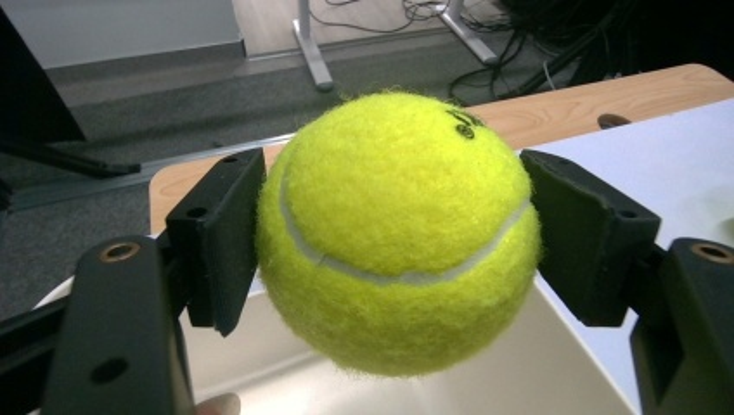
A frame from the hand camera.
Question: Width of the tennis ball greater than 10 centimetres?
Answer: no

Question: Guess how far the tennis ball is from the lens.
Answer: around 5.9 centimetres

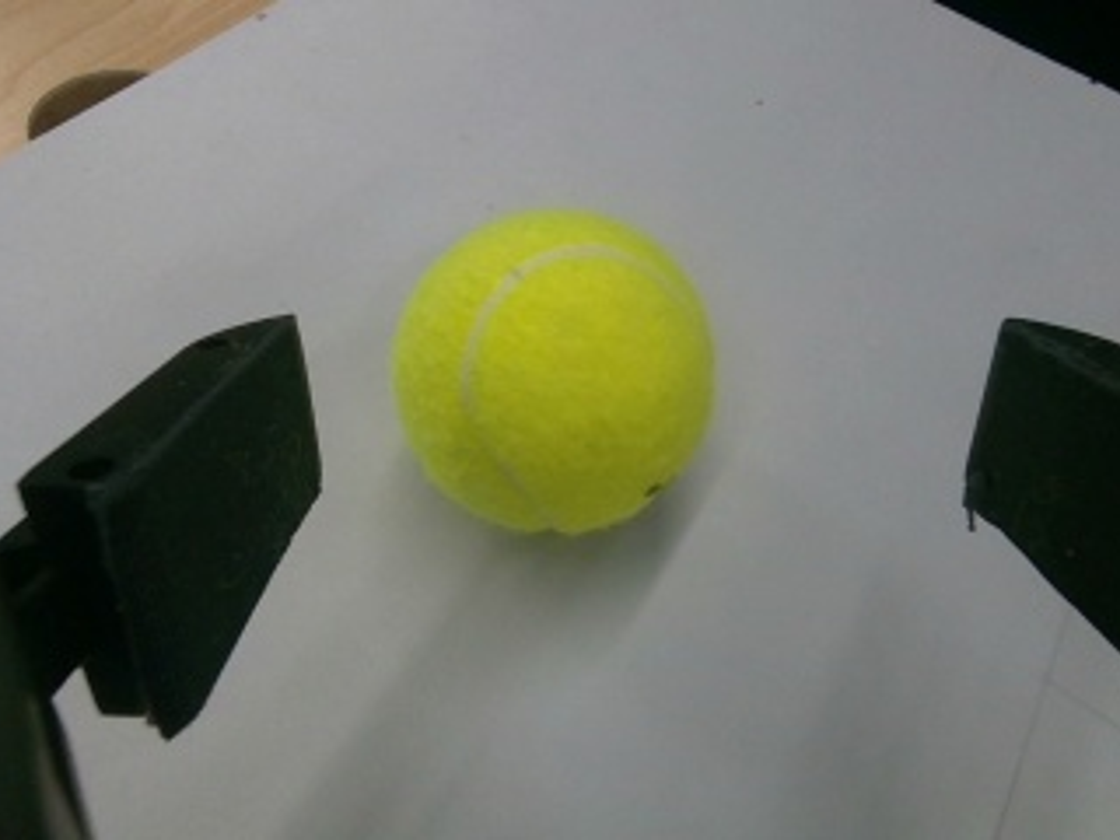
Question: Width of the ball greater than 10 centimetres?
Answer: no

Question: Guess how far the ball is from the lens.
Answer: around 12.8 centimetres

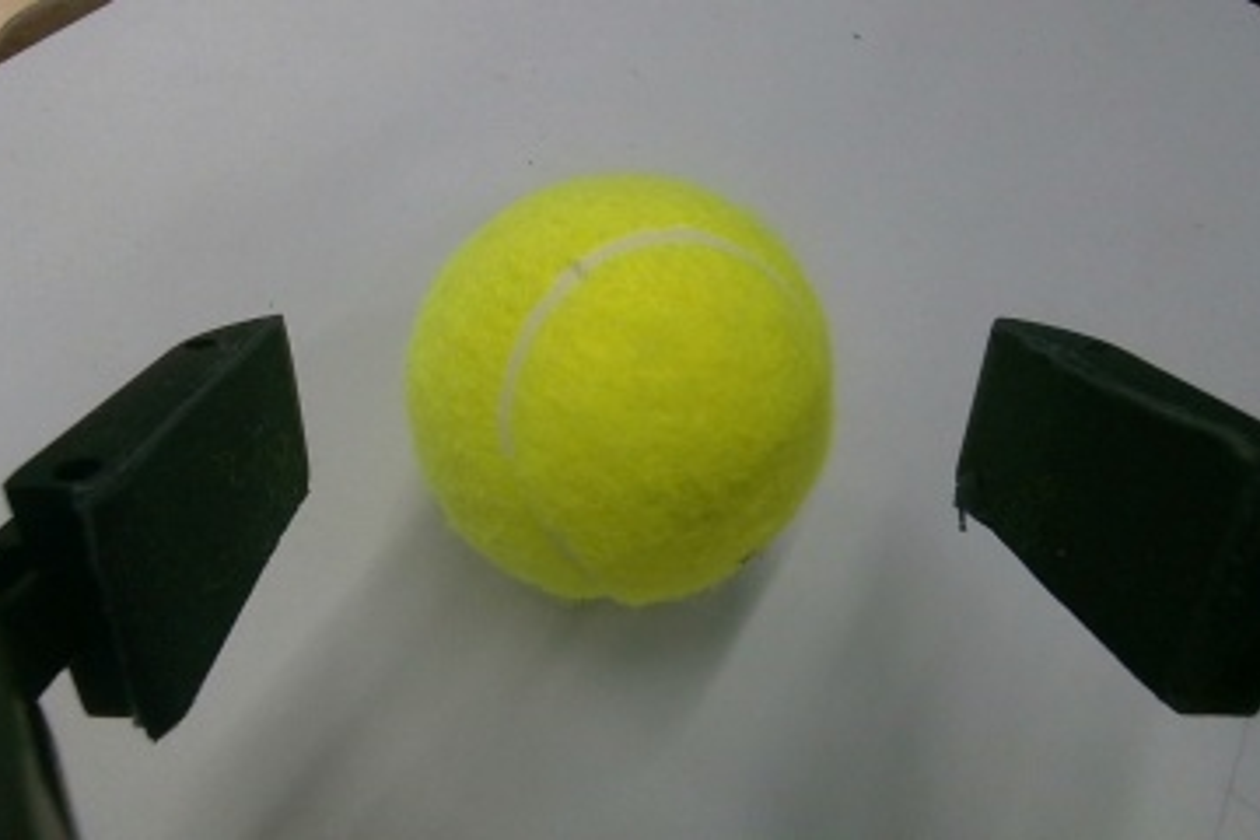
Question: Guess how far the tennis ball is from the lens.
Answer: around 9.0 centimetres

